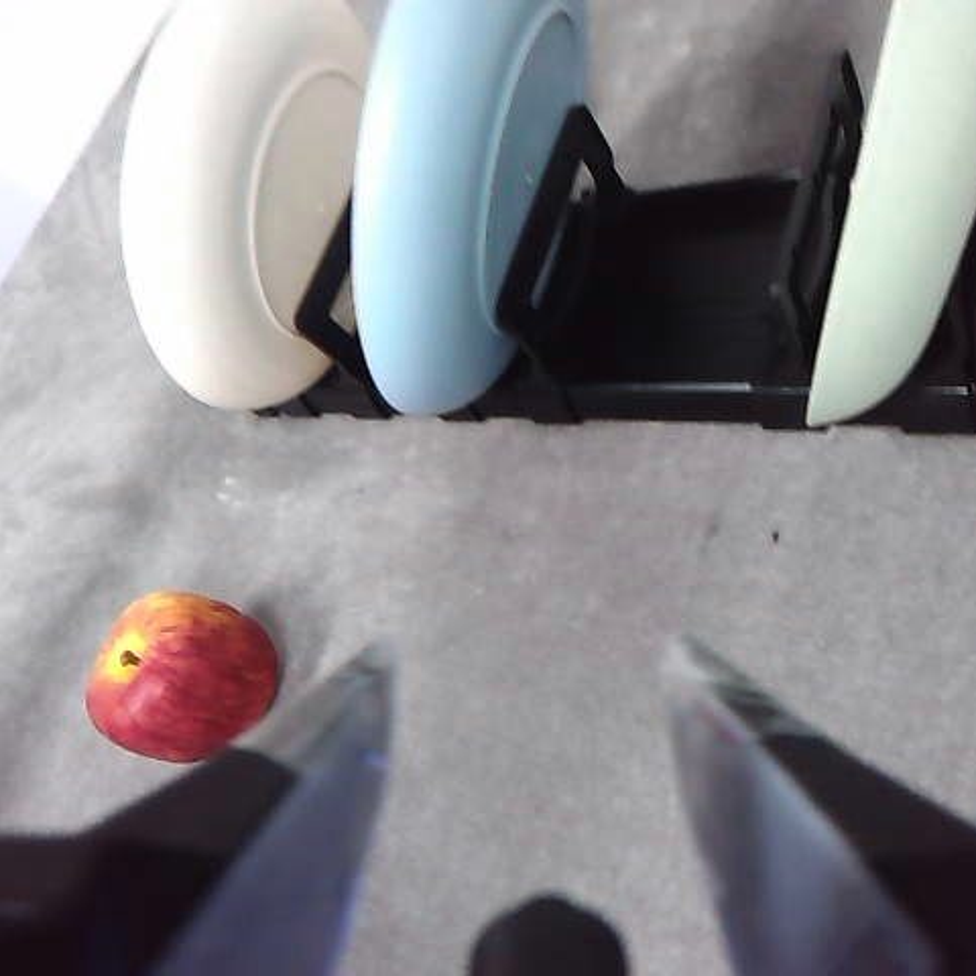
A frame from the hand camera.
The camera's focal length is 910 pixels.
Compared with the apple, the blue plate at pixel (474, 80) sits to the right in the photo.
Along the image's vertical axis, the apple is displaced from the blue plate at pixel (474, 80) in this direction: down.
